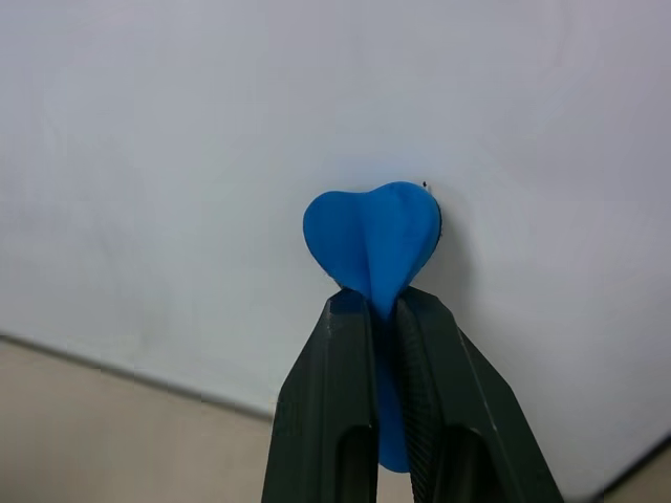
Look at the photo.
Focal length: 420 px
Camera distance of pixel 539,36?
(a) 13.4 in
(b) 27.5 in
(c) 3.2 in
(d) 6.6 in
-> c
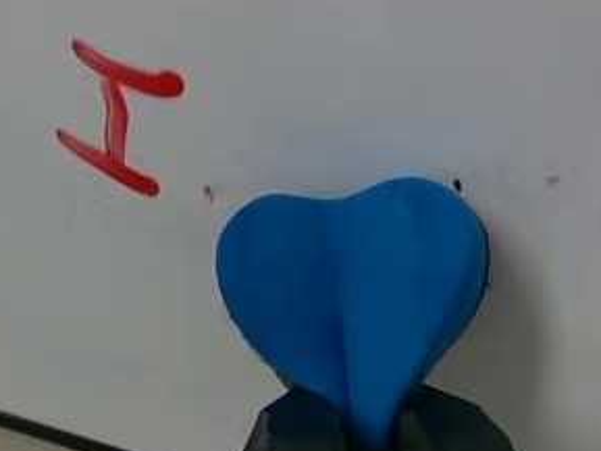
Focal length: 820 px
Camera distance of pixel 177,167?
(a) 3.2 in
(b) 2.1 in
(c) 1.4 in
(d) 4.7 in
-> d
